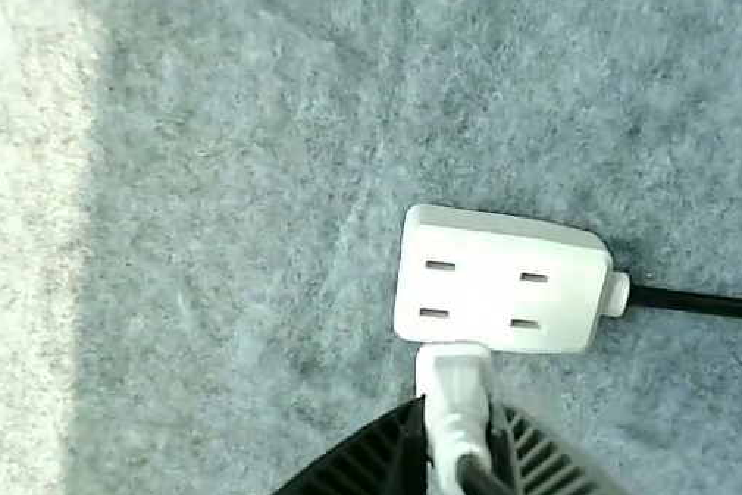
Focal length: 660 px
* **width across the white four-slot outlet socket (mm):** 32
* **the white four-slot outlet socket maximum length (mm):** 58
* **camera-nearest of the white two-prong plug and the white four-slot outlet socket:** white two-prong plug
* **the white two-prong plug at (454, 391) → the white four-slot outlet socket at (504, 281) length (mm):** 34
